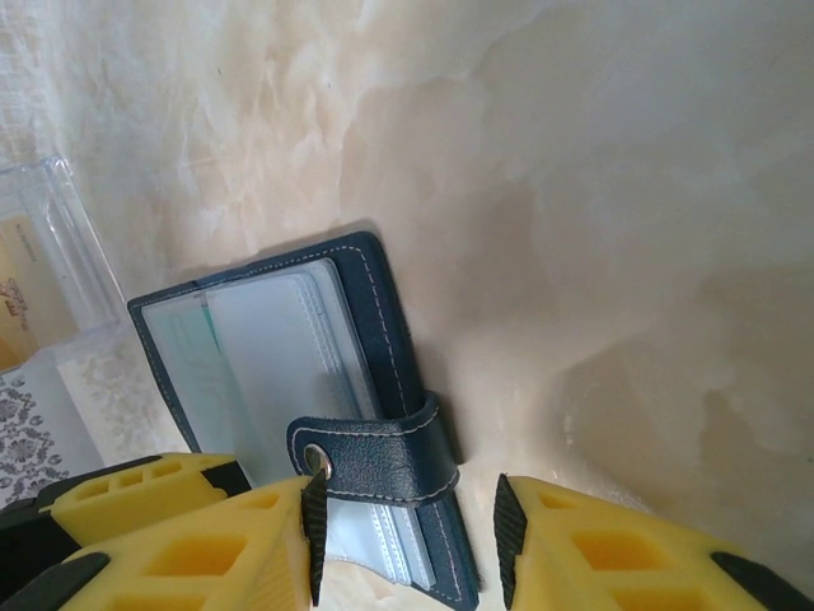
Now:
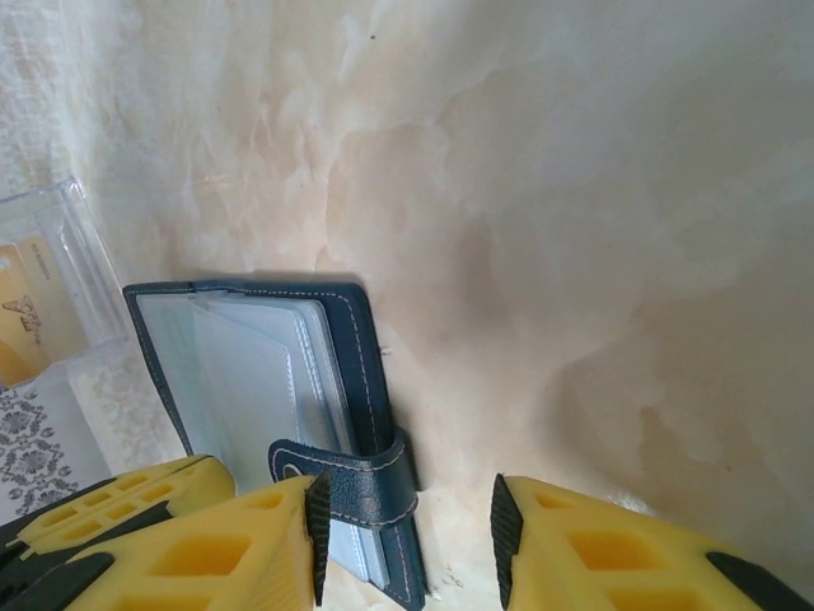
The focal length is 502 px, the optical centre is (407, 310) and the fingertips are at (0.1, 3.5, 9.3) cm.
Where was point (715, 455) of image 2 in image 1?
[794, 444]
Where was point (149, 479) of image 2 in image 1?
[145, 469]
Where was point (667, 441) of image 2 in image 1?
[735, 428]
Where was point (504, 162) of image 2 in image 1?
[553, 116]
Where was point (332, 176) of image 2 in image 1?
[348, 140]
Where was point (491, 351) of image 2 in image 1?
[531, 328]
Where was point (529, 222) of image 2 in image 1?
[581, 184]
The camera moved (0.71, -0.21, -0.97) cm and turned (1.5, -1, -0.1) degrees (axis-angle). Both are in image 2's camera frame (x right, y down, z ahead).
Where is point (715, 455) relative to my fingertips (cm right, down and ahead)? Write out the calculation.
Match in image 1: (794, 444)
Lens distortion: small
Corrected for the turn = (794, 444) rotated by (-1.5, 1, 0.1) degrees = (811, 461)
Shift in x = 811 - 715 = 96 px
Pixels from centre = 811 - 407 = 404 px
Depth = (focal length * move right - pixels from centre * move ahead) / shift = (502 * 0.71 - 404 * (-0.97)) / 96 = (356.42 - (-391.88)) / 96 = 748.3 / 96 = 7.8 cm
Right of the camera = (x - centre x) * depth / focal length = (715 - 407) * 7.8 / 502 = 4.8 cm
Down from the camera = (y - centre y) * depth / focal length = (455 - 310) * 7.8 / 502 = 2.3 cm
From the fingertips = (right, down, depth) - fingertips = (4.8, 2.3, 7.8) - (0.1, 3.5, 9.3) = (4.7, -1.2, -1.5) cm
Would the fingertips close on that exact spot? maybe
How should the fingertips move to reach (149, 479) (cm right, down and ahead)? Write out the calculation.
Match in image 1: (145, 469)
Lens distortion: small
Corrected for the turn = (145, 469) rotated by (-1.5, 1, 0.1) degrees = (154, 482)
Shift in x = 154 - 149 = 5 px, too small to triangulate
Depth by eye ≈ 18.1 cm
Right of the camera = (x - centre x) * depth / focal length = (149 - 407) * 18.1 / 502 = -9.3 cm
Down from the camera = (y - centre y) * depth / focal length = (479 - 310) * 18.1 / 502 = 6.1 cm
From the fingertips = (right, down, depth) - fingertips = (-9.3, 6.1, 18.1) - (0.1, 3.5, 9.3) = (-9.4, 2.6, 8.8) cm
Would the fingertips close on that exact spot? no
